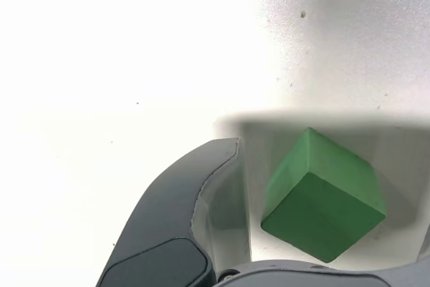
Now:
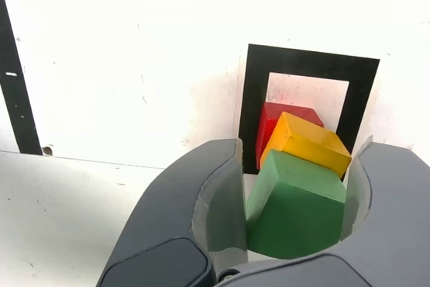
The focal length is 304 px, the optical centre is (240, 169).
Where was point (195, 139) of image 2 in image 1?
out of view
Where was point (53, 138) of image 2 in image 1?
out of view
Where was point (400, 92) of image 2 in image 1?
out of view
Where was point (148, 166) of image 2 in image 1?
out of view
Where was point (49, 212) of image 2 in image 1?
out of view
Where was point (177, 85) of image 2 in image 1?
out of view
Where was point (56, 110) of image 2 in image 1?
out of view
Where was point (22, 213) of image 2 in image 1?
out of view
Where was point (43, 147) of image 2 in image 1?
out of view
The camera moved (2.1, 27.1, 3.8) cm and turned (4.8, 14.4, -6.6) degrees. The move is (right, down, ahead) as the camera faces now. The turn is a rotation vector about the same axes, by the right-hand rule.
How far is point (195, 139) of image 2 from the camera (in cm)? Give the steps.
In image 1: out of view, so can't triangulate
Depth ~ 25.4 cm
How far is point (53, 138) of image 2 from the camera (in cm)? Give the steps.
In image 1: out of view, so can't triangulate
Depth ~ 25.6 cm
